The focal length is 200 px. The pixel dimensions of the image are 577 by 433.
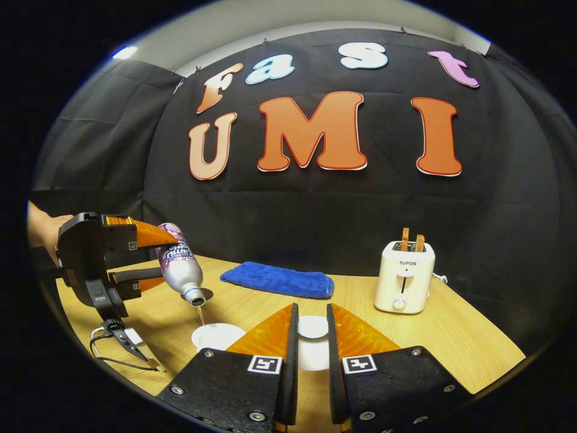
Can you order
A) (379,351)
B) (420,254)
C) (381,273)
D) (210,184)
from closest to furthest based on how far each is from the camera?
(379,351)
(420,254)
(381,273)
(210,184)

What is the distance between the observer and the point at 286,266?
26.81 inches

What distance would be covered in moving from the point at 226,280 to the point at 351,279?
1.359 ft

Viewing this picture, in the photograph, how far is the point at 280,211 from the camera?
65.9cm

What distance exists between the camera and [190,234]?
0.867 metres

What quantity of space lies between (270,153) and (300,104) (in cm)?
23.2

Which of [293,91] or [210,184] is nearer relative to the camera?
[293,91]

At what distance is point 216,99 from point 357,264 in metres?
1.067

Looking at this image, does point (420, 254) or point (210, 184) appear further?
point (210, 184)

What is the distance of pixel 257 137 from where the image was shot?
2.195 feet

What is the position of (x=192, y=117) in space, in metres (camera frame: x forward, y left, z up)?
(0.841, 0.549, 0.616)

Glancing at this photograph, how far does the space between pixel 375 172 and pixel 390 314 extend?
429mm

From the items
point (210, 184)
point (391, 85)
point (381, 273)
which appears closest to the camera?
point (381, 273)

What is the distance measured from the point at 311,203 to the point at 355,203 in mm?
141

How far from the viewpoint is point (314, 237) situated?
2.037 feet

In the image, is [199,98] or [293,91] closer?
[293,91]

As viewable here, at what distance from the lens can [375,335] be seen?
0.085m

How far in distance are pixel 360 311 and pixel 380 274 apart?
0.373 ft

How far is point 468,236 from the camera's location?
38.3 cm

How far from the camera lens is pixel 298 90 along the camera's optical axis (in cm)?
57.7

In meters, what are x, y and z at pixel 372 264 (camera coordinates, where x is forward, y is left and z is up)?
(0.555, -0.267, -0.174)

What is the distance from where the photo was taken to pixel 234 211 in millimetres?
740

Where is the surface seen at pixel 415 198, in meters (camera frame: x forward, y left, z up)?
(0.459, -0.357, 0.062)
